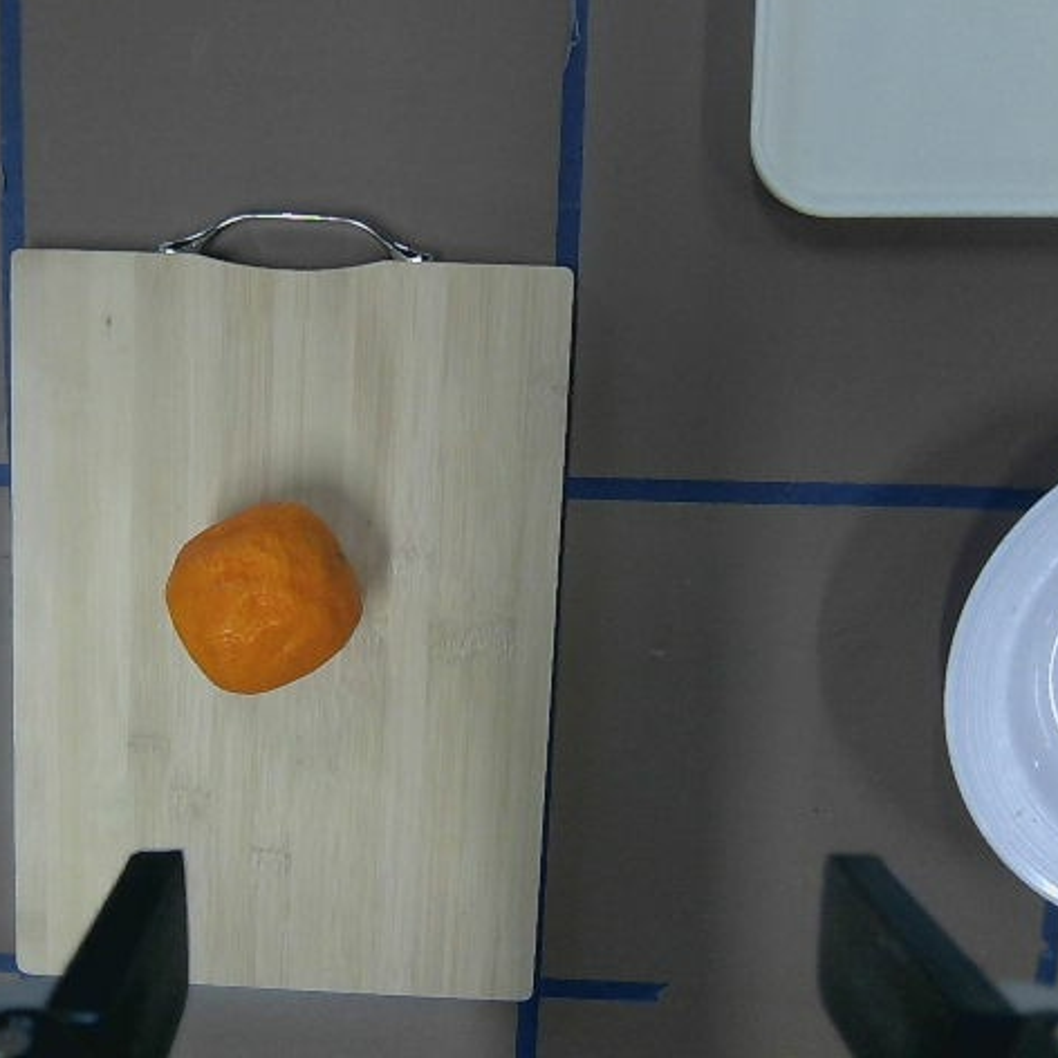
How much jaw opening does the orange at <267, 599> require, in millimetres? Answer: Best guess: 72 millimetres.
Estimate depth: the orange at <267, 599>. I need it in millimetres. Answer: Its depth is about 393 millimetres.
